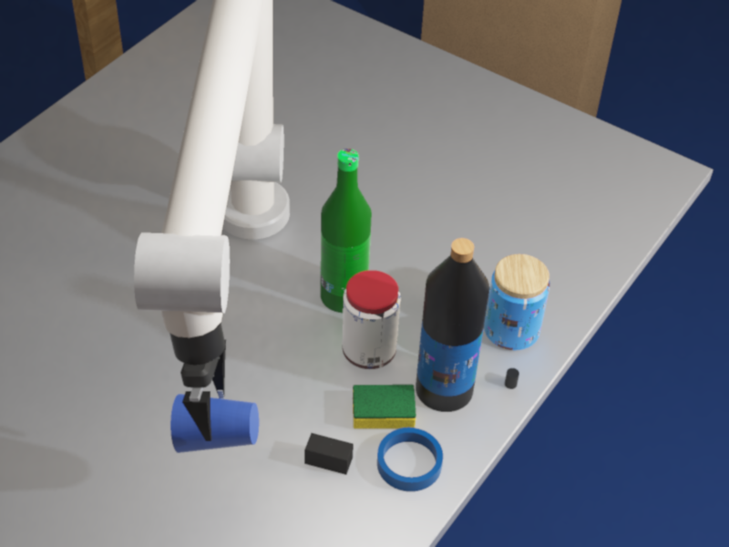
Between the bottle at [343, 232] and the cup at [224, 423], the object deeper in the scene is the bottle.
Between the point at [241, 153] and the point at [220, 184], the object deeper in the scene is the point at [241, 153].
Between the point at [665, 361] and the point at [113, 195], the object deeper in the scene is the point at [665, 361].
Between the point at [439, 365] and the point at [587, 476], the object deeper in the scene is the point at [587, 476].
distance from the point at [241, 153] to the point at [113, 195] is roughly 0.30 m
